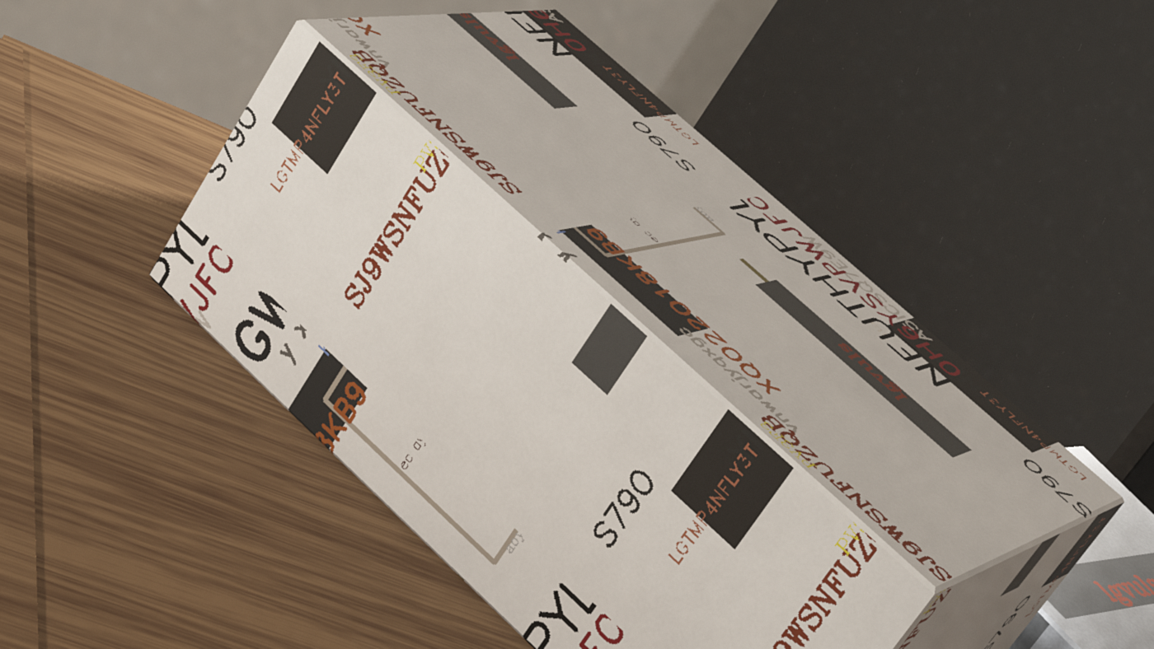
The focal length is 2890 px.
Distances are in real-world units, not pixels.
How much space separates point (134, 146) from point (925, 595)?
20.9 cm

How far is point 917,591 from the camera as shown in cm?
48.5

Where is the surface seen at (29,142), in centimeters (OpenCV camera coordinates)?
(-11.0, -3.7, 58.0)

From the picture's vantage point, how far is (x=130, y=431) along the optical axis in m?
0.51

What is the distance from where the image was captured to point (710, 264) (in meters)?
0.55

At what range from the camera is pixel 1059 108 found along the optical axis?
235.6 centimetres

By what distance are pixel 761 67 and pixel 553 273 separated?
198.3cm

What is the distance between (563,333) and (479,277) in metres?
0.02

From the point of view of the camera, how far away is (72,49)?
343.2 centimetres

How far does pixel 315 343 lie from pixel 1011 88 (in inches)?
74.23

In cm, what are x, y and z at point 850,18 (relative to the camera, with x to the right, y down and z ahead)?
(23.0, -25.8, 243.4)

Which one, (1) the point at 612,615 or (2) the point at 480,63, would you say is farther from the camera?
(2) the point at 480,63

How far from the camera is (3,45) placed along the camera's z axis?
60.7cm

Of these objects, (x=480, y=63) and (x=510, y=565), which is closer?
(x=510, y=565)

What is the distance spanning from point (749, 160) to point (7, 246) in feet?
6.49

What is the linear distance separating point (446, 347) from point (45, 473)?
0.08 metres

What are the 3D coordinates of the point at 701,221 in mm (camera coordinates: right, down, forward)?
(24, -20, 561)

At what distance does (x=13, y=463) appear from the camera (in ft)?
1.59

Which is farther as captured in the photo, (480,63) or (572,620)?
(480,63)

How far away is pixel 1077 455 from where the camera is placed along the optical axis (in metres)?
0.67

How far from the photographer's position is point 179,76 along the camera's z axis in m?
3.42
